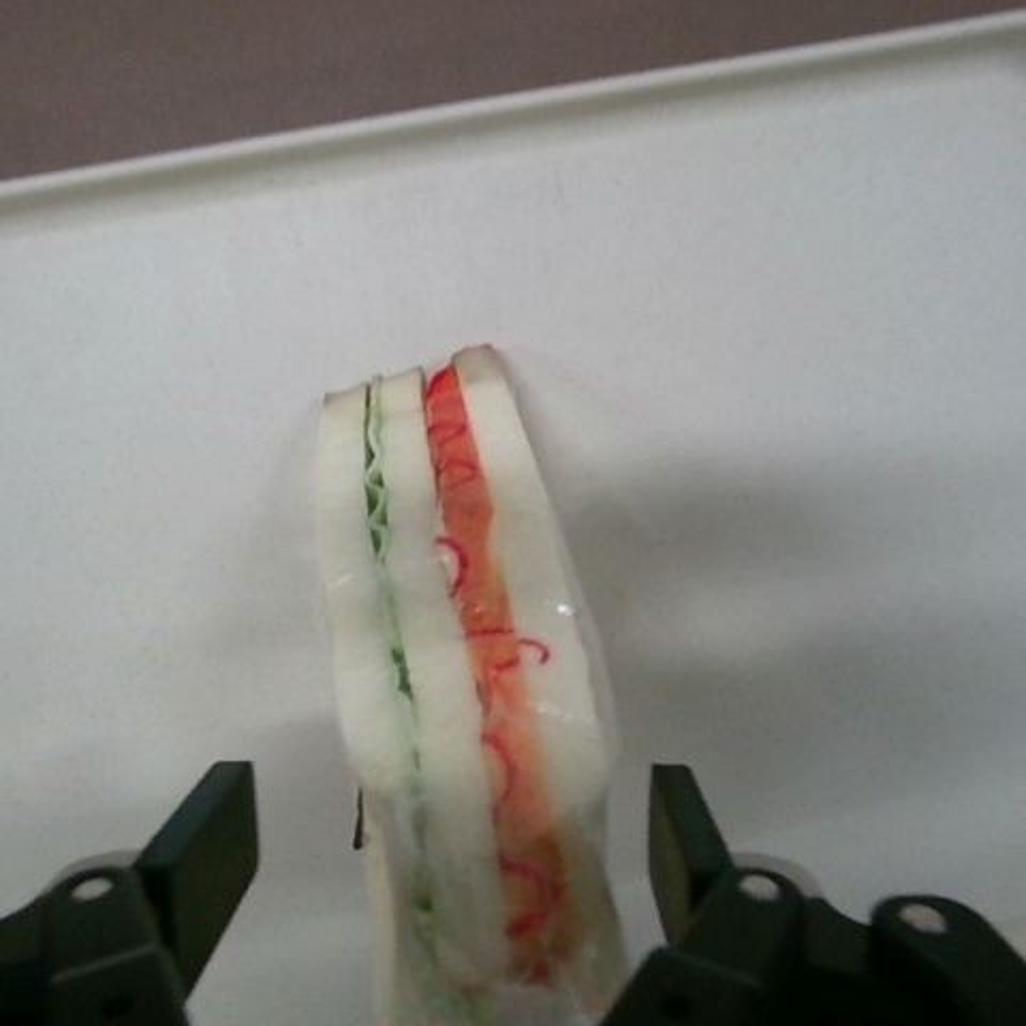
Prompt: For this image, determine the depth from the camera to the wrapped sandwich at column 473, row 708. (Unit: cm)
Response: 14.0 cm.

